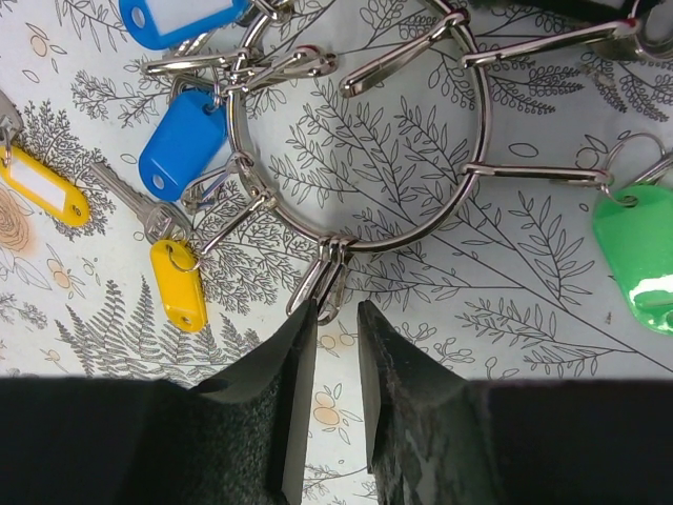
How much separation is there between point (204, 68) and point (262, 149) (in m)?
0.03

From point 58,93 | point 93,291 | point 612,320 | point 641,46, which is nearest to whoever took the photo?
point 641,46

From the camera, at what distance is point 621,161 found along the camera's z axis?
10.9 centimetres

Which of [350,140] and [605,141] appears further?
[350,140]

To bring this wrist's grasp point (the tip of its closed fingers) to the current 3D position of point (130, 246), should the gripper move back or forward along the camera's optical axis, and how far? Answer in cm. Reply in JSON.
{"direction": "forward", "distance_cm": 3.8}

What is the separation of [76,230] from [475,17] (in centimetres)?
19.1

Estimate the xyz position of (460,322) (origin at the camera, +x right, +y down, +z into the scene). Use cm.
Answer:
(4.3, 2.3, 14.7)

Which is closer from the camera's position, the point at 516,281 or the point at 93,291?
the point at 516,281

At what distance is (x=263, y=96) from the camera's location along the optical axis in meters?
0.14

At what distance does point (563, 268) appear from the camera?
12.7 cm

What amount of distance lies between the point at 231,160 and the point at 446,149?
7.1cm

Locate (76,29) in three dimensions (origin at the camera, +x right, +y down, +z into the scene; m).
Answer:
(-0.096, -0.083, 0.149)

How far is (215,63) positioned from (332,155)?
0.160 ft

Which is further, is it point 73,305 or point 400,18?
point 73,305

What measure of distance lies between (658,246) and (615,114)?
3.7 cm

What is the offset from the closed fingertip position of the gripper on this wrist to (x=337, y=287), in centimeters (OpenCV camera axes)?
(-0.1, -0.7, 0.9)

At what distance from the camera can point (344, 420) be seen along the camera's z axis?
18.8cm

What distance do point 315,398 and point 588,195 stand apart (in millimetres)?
136

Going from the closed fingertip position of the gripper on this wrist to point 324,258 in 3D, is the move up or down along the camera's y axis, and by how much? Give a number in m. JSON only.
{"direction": "up", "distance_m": 0.018}

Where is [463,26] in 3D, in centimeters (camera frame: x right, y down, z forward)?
(3.2, -6.0, 10.5)

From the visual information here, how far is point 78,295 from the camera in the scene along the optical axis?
217 mm

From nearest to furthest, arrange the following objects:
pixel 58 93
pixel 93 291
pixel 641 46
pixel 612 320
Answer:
pixel 641 46
pixel 612 320
pixel 58 93
pixel 93 291

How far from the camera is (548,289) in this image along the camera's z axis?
0.13 m

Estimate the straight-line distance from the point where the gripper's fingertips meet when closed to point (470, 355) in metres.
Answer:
0.05

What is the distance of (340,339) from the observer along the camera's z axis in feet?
0.55

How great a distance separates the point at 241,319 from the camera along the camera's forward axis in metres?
0.18

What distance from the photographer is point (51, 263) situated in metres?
0.21
